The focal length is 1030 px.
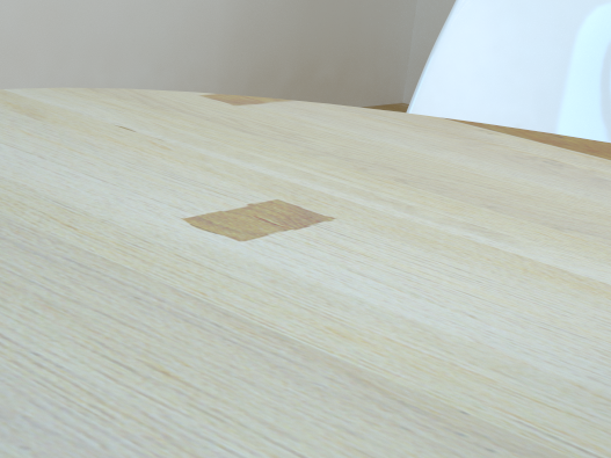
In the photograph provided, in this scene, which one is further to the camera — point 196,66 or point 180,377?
point 196,66

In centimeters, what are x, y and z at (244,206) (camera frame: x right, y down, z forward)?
(-4, -1, 68)

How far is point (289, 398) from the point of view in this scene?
16.8 inches

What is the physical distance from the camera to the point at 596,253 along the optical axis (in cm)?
67

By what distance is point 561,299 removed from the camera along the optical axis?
22.6 inches

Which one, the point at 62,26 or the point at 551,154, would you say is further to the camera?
the point at 62,26

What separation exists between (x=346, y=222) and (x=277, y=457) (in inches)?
12.0

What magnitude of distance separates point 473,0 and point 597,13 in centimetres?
19

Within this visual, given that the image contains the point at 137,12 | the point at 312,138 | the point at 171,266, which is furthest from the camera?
the point at 137,12

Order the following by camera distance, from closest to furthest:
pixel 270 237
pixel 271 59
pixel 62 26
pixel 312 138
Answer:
pixel 270 237 < pixel 312 138 < pixel 62 26 < pixel 271 59

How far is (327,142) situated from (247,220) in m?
0.27

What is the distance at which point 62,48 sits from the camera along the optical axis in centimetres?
378

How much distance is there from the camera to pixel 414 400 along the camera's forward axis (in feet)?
1.43

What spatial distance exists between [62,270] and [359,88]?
481 cm

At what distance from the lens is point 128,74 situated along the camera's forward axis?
4.06 m

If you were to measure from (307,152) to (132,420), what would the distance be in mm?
479

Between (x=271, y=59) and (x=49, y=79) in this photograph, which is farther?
(x=271, y=59)

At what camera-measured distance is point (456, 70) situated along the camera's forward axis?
1507 millimetres

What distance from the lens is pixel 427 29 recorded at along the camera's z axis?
544 centimetres

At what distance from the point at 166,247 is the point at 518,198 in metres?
0.31

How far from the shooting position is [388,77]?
5446 mm

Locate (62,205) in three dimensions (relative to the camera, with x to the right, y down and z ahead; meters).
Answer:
(-0.15, -0.02, 0.64)

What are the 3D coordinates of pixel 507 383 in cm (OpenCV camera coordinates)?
(9, 7, 46)
